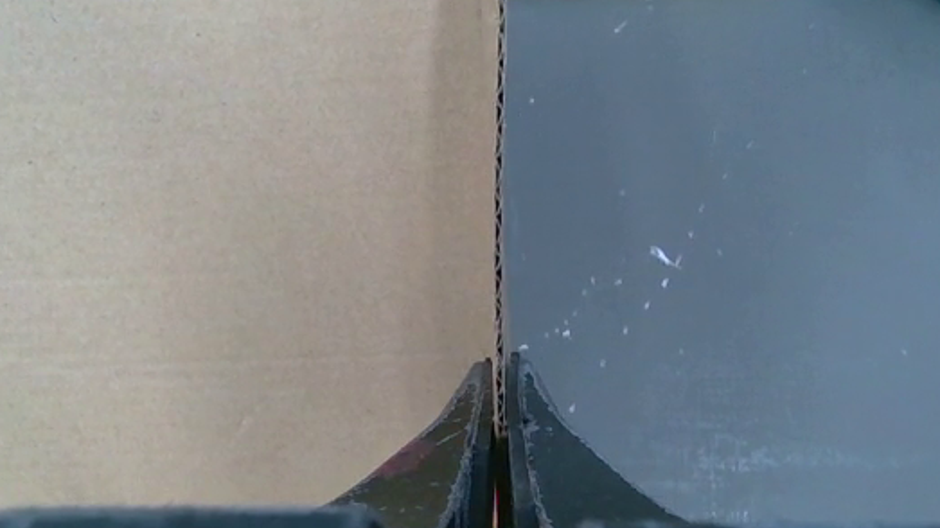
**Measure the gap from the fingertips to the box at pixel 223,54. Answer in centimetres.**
Approximately 12 centimetres.

